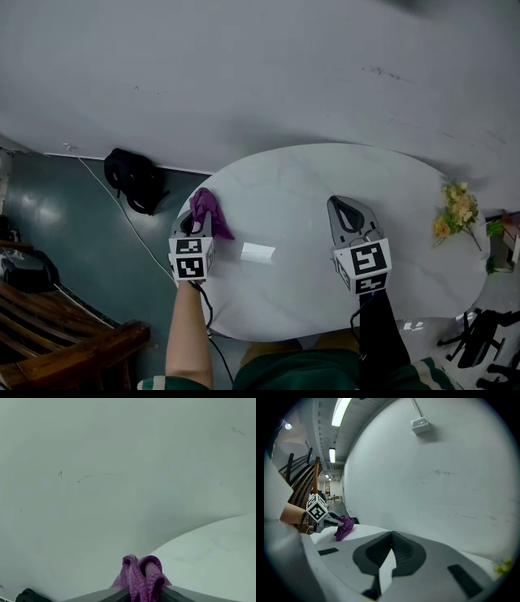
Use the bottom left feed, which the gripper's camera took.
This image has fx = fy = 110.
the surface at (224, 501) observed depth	0.314 meters
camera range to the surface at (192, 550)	0.203 meters
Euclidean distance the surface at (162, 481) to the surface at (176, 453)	0.089 meters
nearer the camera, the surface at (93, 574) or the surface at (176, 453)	the surface at (176, 453)
